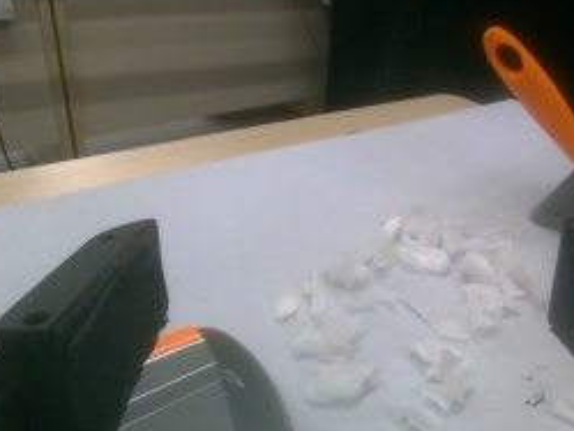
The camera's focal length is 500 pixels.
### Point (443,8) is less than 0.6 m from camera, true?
No.

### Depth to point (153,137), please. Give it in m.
1.61 m.

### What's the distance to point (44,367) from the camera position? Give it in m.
0.06 m.

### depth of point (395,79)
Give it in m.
1.52 m.

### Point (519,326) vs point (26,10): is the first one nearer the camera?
Yes.

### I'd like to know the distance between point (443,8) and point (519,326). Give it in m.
1.25 m.

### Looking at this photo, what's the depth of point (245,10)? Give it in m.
1.56 m.

